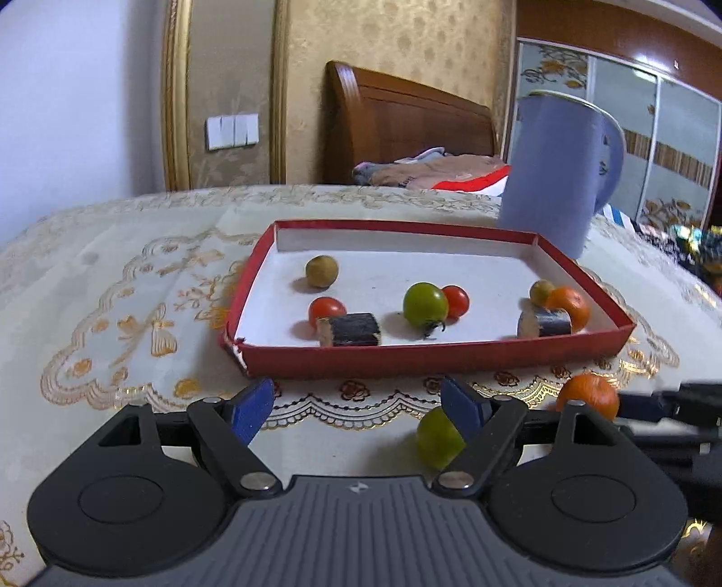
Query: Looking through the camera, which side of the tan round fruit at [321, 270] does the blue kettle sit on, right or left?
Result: Right.
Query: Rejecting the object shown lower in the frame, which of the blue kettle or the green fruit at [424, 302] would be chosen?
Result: The blue kettle.
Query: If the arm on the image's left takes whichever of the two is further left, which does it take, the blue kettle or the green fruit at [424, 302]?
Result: The green fruit.
